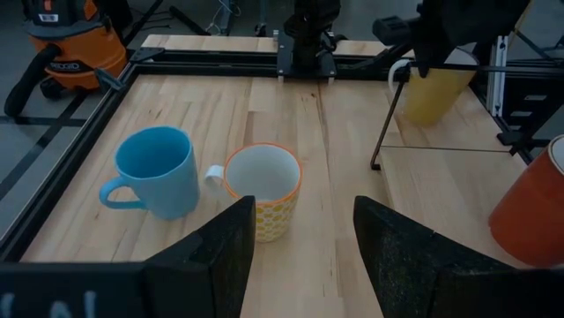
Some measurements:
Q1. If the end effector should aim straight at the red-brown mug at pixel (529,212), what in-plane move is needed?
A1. Translate 24.5cm right and 9.4cm down.

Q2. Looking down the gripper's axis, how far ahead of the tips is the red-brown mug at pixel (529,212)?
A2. 16.3cm forward.

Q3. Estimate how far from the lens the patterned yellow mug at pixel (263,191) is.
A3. The patterned yellow mug at pixel (263,191) sits about 34.1cm away.

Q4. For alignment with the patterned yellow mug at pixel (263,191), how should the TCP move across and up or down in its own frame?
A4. The in-plane displacement from the gripper axis to the patterned yellow mug at pixel (263,191) amounts to 3.6cm left and 9.3cm down.

